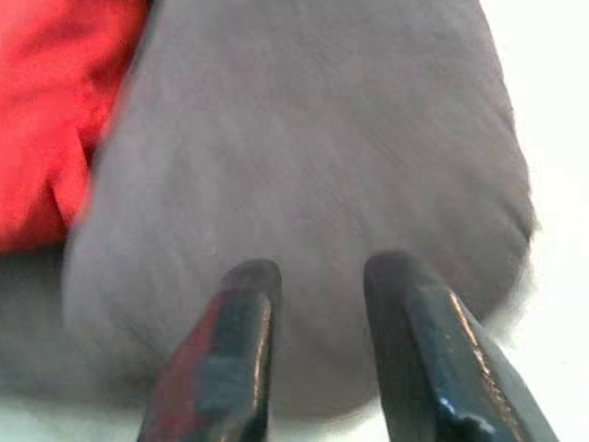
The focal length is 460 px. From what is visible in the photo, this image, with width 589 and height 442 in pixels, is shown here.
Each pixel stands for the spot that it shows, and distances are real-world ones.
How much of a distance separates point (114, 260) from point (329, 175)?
4.58 inches

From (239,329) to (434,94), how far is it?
199 millimetres

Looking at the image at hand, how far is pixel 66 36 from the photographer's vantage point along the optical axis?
0.30 meters

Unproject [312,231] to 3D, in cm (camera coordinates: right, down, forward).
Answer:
(0.7, 0.4, 19.4)

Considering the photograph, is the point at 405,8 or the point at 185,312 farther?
the point at 405,8

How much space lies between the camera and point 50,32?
11.58 inches

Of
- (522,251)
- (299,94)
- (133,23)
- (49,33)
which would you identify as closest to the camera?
(522,251)

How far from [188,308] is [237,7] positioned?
208 millimetres

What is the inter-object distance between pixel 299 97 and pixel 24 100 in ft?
0.54

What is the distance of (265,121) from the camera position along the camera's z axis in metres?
0.23

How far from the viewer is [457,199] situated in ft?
0.65

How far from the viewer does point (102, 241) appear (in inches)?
9.28

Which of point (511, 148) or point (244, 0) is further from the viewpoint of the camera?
point (244, 0)

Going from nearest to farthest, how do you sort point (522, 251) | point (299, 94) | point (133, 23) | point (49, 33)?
point (522, 251) → point (299, 94) → point (49, 33) → point (133, 23)

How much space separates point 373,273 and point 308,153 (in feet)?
0.42

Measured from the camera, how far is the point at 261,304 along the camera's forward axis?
7.2 centimetres

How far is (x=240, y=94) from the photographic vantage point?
0.25 meters

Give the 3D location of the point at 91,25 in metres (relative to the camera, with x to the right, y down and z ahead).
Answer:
(-0.142, -0.136, 0.318)

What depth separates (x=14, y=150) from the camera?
255 millimetres

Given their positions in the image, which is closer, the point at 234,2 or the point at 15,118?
the point at 15,118

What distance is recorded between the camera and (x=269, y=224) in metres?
0.20

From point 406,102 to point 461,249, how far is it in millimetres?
81

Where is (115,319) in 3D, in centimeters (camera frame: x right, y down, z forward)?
(-9.1, 5.0, 22.7)
